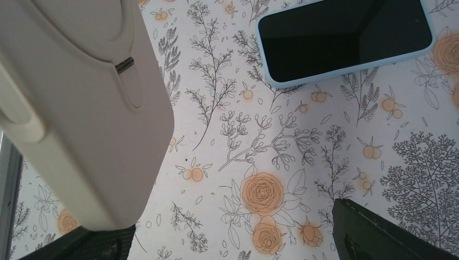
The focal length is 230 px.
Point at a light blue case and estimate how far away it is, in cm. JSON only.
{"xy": [279, 85], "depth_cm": 21.9}
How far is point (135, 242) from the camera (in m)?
0.228
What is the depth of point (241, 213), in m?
0.219
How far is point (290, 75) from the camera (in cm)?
21.6
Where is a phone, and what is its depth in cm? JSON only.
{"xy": [326, 39], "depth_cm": 21.6}
